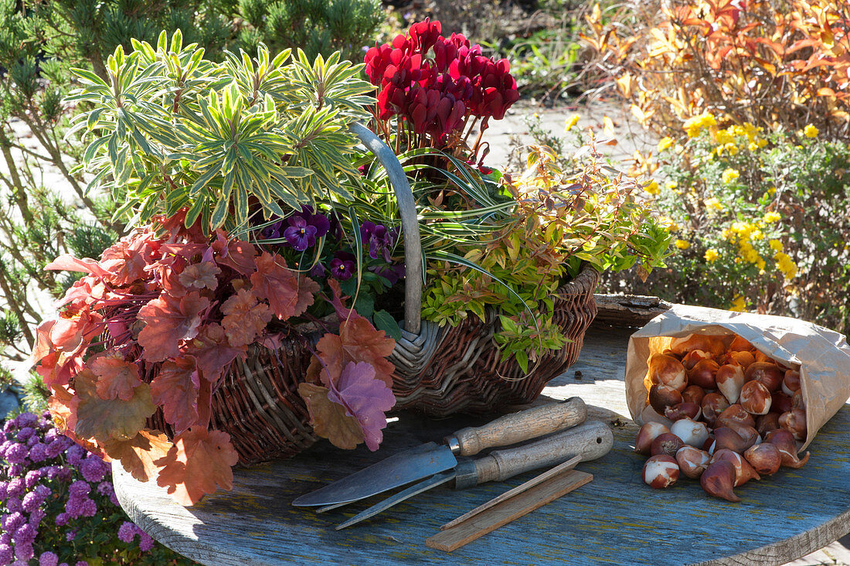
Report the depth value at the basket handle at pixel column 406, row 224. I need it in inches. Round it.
I'd say 38 inches.

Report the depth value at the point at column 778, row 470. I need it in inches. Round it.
I'd say 42 inches.

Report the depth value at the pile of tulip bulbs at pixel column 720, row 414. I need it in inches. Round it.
I'd say 43 inches.

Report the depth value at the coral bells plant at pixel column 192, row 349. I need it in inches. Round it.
I'd say 37 inches.

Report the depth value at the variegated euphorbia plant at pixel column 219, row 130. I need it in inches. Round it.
I'd say 37 inches.

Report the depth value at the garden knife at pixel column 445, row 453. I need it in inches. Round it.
I'd say 40 inches.

